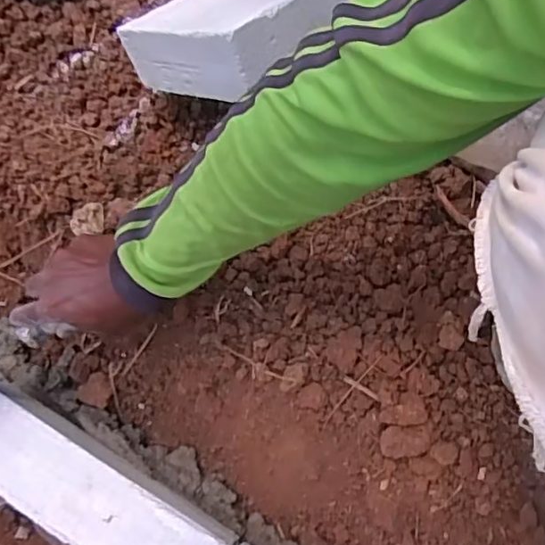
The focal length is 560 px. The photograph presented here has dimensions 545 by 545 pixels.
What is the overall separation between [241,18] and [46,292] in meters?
0.31

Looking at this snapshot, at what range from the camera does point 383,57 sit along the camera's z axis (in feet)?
0.88

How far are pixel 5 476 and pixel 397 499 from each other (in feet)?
1.30

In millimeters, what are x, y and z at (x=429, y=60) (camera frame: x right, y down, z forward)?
(73, -98, 247)

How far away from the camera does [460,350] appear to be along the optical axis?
1.847 feet

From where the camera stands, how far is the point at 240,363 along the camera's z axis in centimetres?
60.2

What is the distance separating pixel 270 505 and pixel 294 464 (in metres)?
0.08

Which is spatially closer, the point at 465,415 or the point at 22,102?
the point at 465,415

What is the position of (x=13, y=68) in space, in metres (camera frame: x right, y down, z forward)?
(-0.341, -0.276, 0.802)

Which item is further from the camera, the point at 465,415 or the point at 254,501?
the point at 254,501

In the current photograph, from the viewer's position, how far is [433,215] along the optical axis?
0.64m

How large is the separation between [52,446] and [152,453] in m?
0.11

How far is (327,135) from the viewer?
34.0cm

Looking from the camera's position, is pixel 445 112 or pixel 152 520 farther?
pixel 152 520

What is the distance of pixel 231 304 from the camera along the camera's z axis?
61.3 centimetres

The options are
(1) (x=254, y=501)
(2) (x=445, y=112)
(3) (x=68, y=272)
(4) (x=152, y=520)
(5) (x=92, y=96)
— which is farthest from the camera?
(5) (x=92, y=96)

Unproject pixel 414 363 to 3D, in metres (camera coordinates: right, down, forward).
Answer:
(0.150, 0.095, 0.571)

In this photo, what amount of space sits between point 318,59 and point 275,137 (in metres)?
0.06

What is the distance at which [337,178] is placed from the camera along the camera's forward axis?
360mm

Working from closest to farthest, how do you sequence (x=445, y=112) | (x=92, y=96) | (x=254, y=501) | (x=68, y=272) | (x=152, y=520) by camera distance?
(x=445, y=112)
(x=68, y=272)
(x=152, y=520)
(x=254, y=501)
(x=92, y=96)

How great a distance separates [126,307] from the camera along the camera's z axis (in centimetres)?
53.3

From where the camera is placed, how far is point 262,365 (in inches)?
23.58

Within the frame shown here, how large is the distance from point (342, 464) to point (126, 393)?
274 mm
